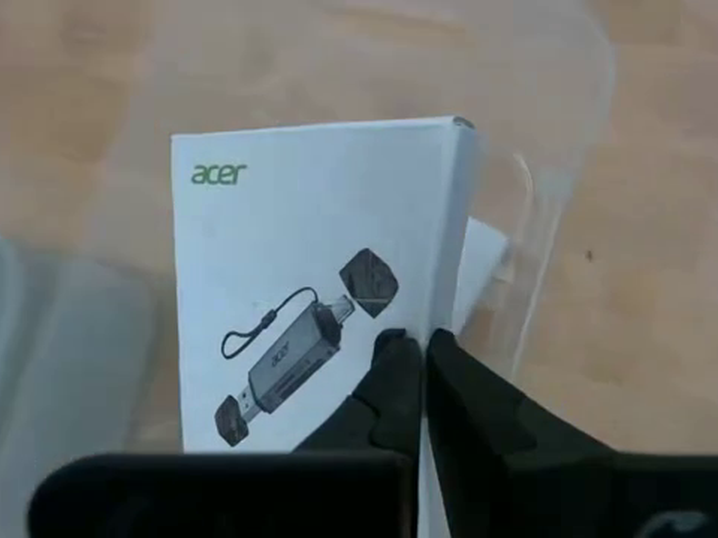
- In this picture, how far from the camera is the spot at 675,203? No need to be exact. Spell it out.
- Eighteen centimetres
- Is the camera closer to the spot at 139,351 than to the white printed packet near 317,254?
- No
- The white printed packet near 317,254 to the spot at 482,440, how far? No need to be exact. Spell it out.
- Seven centimetres
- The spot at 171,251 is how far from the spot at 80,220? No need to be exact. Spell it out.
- Six centimetres
